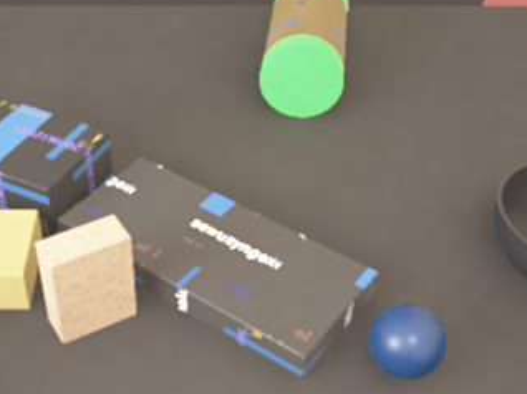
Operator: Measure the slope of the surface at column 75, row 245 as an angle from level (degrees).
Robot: 1
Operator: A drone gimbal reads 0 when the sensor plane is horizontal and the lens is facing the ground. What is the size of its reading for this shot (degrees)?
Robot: 50
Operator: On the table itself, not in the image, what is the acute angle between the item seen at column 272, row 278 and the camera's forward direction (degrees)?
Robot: 59
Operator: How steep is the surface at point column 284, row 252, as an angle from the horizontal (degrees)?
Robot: 0
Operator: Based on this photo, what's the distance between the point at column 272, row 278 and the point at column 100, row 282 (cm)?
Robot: 10.7
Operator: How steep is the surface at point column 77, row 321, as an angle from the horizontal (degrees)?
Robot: 90
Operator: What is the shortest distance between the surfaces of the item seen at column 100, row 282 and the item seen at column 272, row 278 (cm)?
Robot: 1.1
